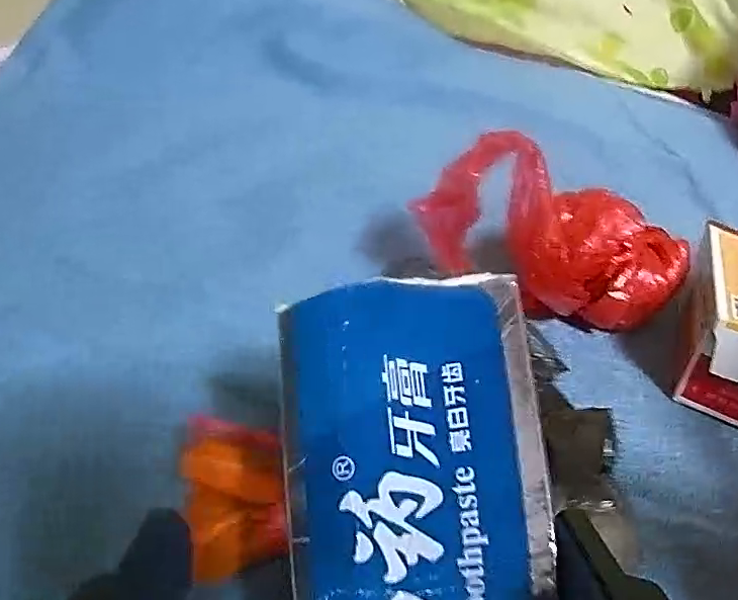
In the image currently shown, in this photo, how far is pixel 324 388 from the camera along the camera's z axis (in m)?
0.115

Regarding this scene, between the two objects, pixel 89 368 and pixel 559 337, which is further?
pixel 559 337

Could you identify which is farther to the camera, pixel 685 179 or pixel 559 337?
pixel 685 179

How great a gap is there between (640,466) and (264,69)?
38.1cm

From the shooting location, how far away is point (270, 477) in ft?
0.533

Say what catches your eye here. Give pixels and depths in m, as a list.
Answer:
- blue toothpaste box (417, 476): 0.106 m
- blue blanket (63, 273): 0.244 m
- orange scrap (235, 496): 0.161 m
- crumpled red plastic bag (578, 253): 0.241 m

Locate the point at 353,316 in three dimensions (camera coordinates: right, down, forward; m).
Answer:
(-0.003, 0.003, 0.120)

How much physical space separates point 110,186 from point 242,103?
129 mm

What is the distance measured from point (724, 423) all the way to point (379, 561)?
0.635ft

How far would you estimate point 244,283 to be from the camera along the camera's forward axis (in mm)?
257

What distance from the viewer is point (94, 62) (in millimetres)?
418

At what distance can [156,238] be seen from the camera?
27.1 centimetres

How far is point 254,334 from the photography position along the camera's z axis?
235mm

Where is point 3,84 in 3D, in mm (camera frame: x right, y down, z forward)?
(-273, -169, 389)

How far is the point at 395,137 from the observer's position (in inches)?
15.12

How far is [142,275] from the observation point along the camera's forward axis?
251 mm

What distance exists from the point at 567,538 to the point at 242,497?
0.095 m

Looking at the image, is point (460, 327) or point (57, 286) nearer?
point (460, 327)
